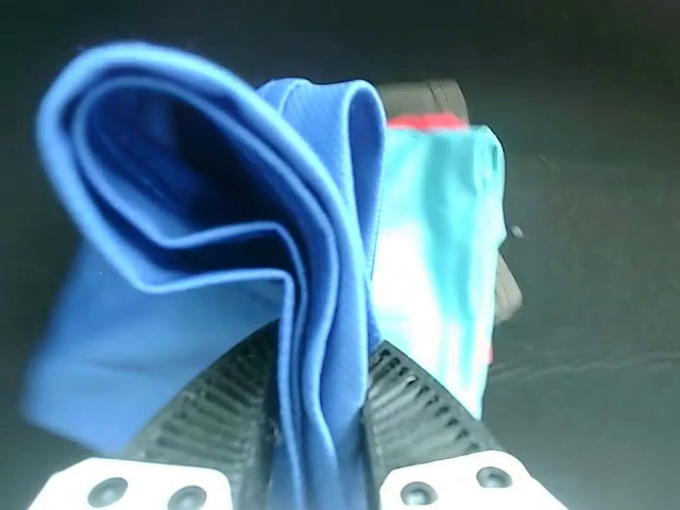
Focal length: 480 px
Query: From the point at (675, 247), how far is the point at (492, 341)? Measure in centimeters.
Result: 16.4
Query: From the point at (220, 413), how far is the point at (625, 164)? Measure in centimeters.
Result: 35.8
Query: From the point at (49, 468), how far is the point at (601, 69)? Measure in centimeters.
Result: 43.3
